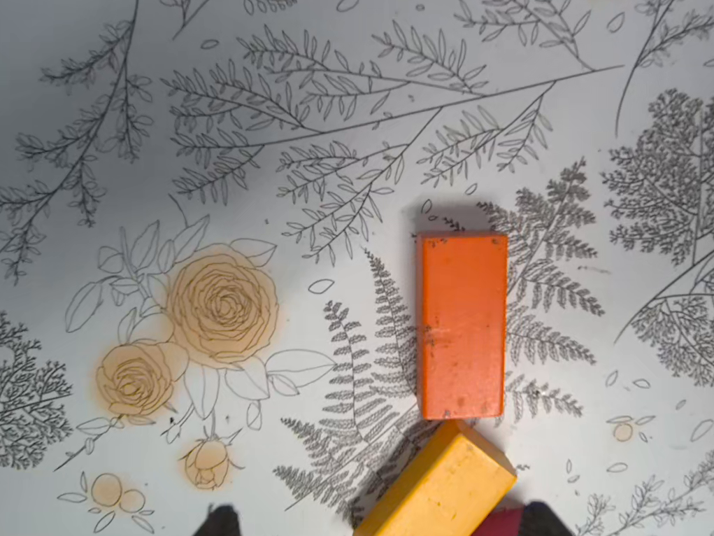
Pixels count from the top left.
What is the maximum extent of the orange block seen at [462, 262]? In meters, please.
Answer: My estimate is 0.06 m.
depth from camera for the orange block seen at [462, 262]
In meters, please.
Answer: Looks like 0.16 m.
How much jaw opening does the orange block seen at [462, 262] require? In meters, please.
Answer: I'd put it at 0.03 m.
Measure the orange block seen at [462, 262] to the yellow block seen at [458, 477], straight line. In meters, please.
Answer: About 0.07 m apart.
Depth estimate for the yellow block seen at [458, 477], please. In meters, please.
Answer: It's 0.17 m away.
